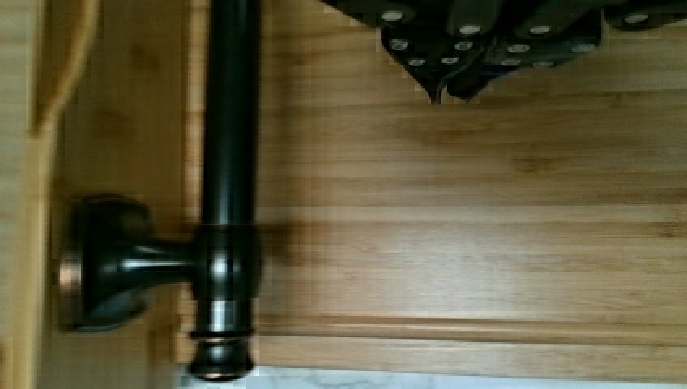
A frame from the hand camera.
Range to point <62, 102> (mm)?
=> 180
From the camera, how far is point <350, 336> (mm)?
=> 244
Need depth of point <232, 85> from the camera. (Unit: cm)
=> 19.8
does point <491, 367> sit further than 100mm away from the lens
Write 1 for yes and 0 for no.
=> 1
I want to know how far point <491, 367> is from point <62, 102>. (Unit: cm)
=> 20.9
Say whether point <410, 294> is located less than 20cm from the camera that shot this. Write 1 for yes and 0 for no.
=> 0
